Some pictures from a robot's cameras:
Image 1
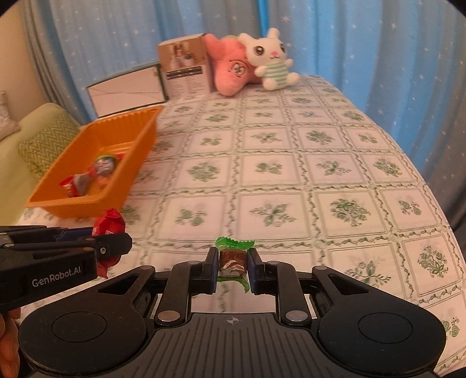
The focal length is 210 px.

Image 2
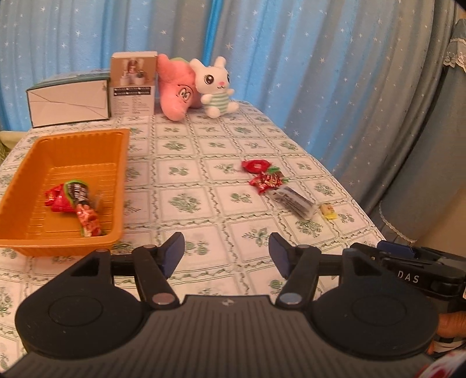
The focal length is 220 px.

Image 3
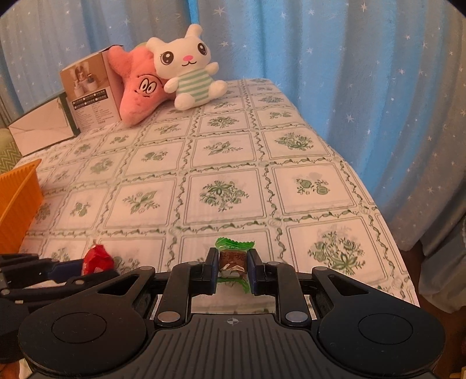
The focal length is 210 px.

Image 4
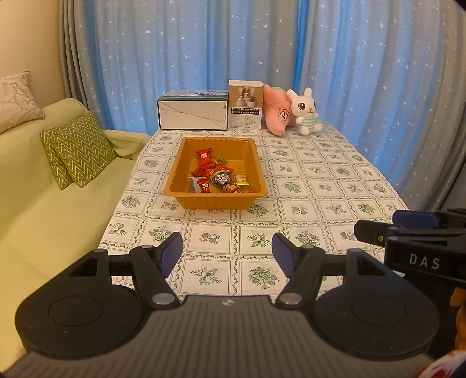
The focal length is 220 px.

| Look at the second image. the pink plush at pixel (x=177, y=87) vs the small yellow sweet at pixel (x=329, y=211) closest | the small yellow sweet |
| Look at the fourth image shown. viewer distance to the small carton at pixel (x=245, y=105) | 797 millimeters |
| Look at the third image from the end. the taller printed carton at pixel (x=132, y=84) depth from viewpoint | 522 millimeters |
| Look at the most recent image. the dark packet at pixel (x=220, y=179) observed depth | 537 millimeters |
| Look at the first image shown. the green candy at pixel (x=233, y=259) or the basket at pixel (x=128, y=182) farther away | the basket |
